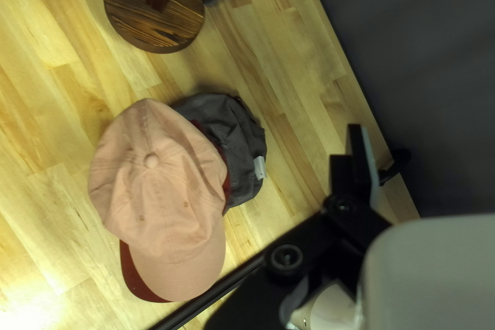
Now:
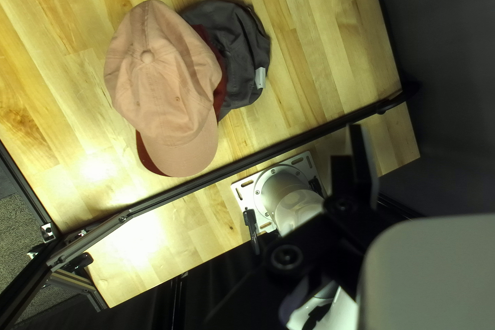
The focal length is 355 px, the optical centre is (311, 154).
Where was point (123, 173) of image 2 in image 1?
[106, 310]
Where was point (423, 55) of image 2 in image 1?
[411, 123]
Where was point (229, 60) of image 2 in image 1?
[225, 154]
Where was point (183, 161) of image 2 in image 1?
[191, 278]
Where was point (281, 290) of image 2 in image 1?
on the gripper
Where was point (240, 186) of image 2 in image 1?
hidden
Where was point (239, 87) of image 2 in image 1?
[239, 181]
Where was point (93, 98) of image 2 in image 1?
[65, 222]
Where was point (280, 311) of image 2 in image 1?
on the gripper
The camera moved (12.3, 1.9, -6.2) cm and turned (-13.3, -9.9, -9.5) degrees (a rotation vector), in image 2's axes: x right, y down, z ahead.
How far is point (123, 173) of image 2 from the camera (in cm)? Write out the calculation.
Match in image 1: (106, 310)
Lens distortion: small
Corrected for the turn = (106, 310) rotated by (13.3, 9.9, 9.5) degrees = (177, 186)
Disparity in x = 177 - 123 = 54 px
Pixels from centre = 177 - 311 = -134 px
Depth = (focal length × move right - pixels from centre × move ahead) / disparity = (355 × 12.3 - (-134) × (-6.2)) / 54 = (4366.5 - 830.8) / 54 = 3535.7 / 54 = 65.5 cm
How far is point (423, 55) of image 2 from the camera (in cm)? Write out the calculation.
Match in image 1: (411, 123)
Lens distortion: small
Corrected for the turn = (411, 123) rotated by (13.3, 9.9, 9.5) degrees = (499, 56)
Disparity in x = 499 - 423 = 76 px
Pixels from centre = 499 - 311 = 188 px
Depth = (focal length × move right - pixels from centre × move ahead) / disparity = (355 × 12.3 - 188 × (-6.2)) / 76 = (4366.5 - (-1165.6)) / 76 = 5532.1 / 76 = 72.8 cm
